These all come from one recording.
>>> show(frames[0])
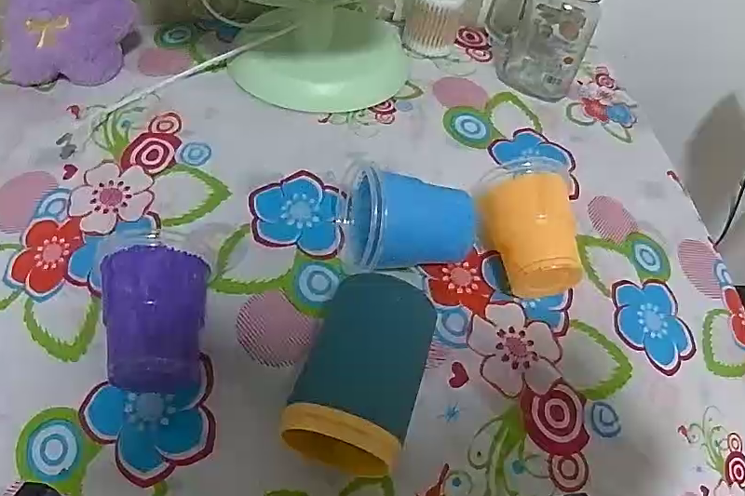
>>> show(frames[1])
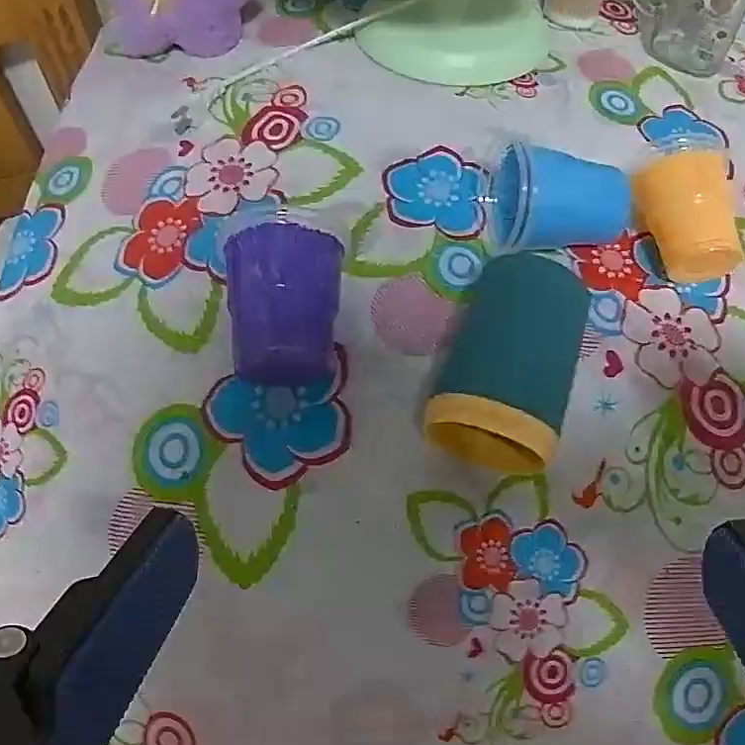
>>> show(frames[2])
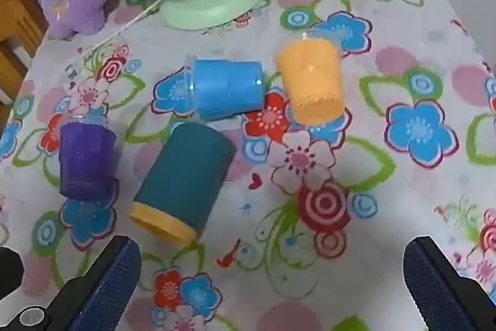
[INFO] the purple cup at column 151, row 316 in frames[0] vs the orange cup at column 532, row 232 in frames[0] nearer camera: The purple cup.
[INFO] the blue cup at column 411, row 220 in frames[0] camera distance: 35 centimetres.
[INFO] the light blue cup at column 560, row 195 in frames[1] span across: 6 centimetres.
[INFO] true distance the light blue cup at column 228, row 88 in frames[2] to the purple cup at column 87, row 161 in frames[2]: 17 centimetres.
